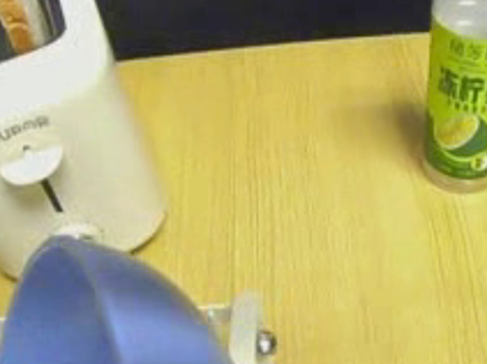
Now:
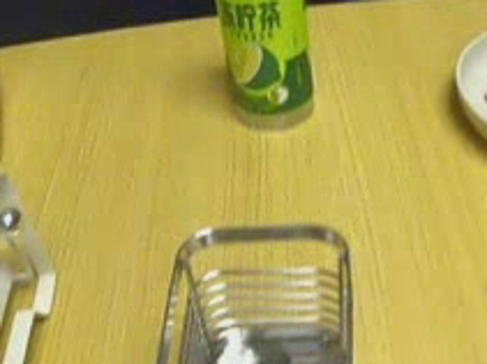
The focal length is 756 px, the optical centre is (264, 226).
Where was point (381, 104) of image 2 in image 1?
out of view
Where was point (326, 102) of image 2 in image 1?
out of view
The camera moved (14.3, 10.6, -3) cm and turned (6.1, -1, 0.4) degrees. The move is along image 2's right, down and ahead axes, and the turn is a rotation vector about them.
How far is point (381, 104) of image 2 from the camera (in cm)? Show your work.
Same point in image 1: out of view, so can't triangulate
Depth ≈ 54.7 cm
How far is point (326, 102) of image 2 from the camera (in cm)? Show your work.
Same point in image 1: out of view, so can't triangulate
Depth ≈ 55.7 cm
